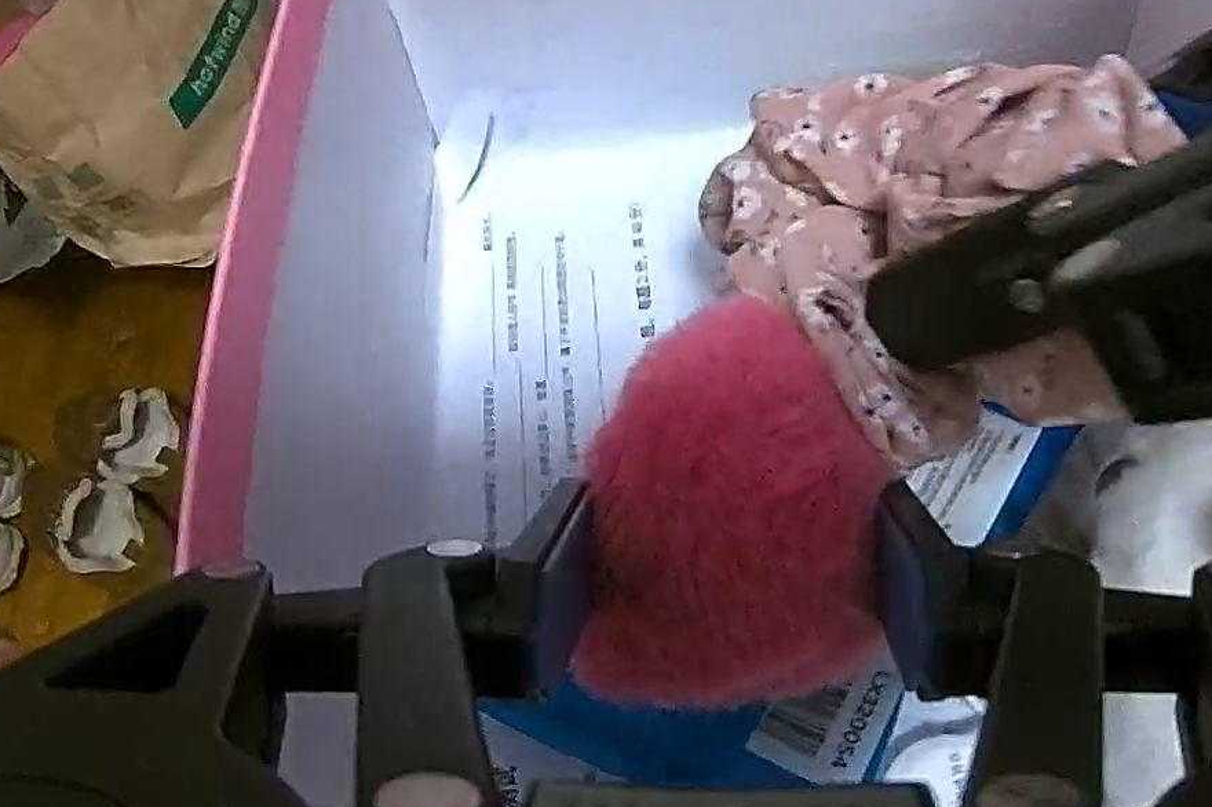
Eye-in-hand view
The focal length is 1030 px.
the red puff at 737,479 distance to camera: 13.5 cm
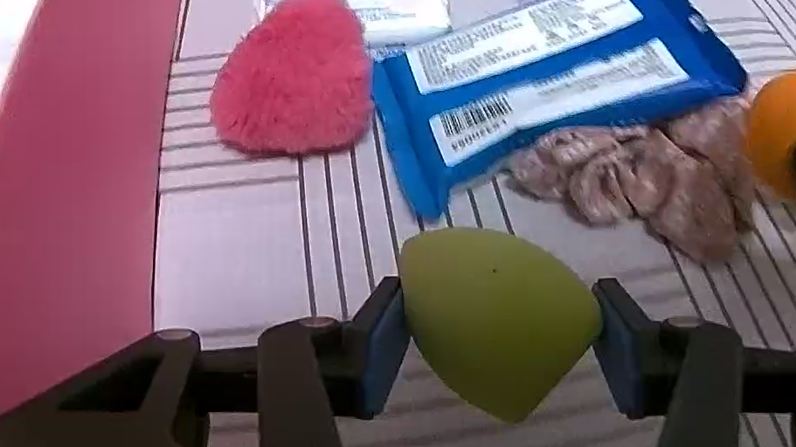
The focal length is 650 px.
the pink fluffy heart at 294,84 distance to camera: 21.7 cm
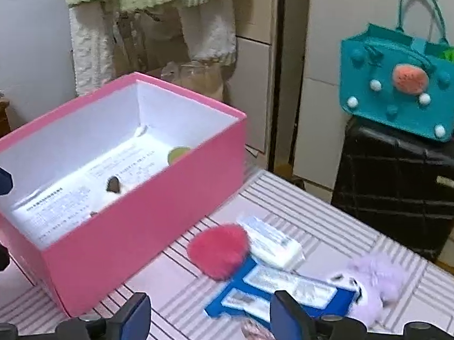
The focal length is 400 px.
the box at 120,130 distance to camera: 57.5 cm
